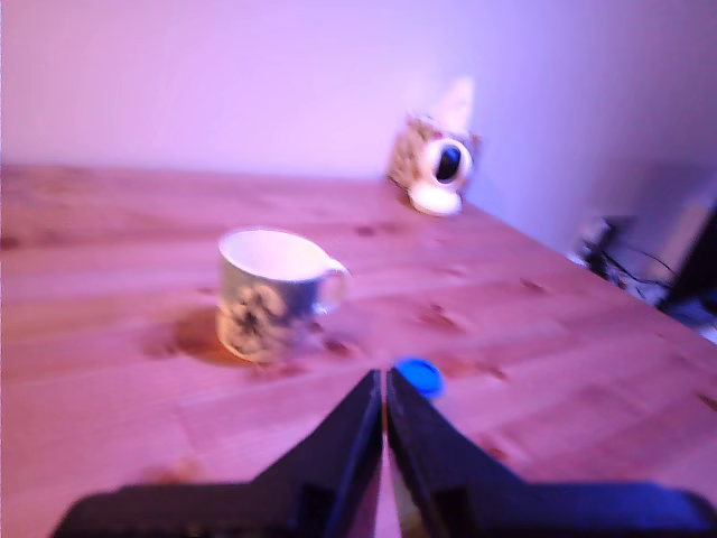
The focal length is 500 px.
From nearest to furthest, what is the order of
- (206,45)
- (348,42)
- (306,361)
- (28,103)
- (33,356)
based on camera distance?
(33,356) < (306,361) < (28,103) < (206,45) < (348,42)

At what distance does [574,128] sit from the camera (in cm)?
118.0

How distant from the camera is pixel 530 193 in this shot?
4.053 ft

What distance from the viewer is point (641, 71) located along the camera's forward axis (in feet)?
3.885

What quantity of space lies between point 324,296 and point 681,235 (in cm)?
172.1

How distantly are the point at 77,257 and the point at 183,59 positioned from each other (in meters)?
0.351

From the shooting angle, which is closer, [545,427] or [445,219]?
[545,427]

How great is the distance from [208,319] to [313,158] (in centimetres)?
50.2

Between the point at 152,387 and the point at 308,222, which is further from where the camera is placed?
the point at 308,222

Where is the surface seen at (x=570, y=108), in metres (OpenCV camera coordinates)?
(0.466, -0.369, 1.134)

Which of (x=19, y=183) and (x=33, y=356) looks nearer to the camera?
(x=33, y=356)

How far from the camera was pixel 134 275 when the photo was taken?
450 mm

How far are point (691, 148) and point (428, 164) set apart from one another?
3.703ft

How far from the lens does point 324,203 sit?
28.27 inches

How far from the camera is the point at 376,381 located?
120mm

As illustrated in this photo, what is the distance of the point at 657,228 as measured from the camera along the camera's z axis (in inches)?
66.73

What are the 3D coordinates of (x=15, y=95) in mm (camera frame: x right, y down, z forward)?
(-412, -211, 601)

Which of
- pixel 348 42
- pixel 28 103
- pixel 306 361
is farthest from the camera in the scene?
pixel 348 42

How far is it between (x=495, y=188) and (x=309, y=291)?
0.866 metres

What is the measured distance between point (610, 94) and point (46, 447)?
127.0cm

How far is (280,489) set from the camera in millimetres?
55

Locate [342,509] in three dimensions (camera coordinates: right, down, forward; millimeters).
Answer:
(-3, 33, 70)

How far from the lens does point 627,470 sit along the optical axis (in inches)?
15.08
